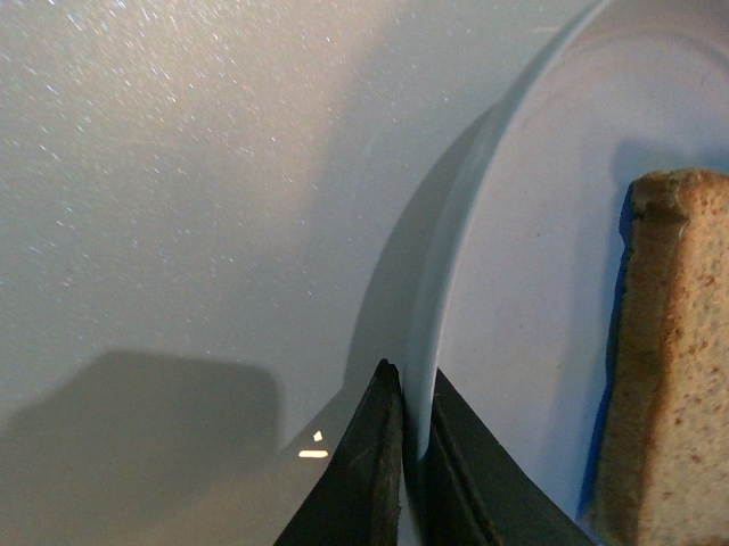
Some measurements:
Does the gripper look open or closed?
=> Nearly closed, on the plate's rim
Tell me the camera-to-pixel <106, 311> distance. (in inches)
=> 3.4
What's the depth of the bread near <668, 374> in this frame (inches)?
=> 4.4
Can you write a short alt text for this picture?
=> Dark gripper at the rim of a white plate
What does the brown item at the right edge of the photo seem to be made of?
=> It seems to be made of a baked, bread-like material, though it could be a toy version.
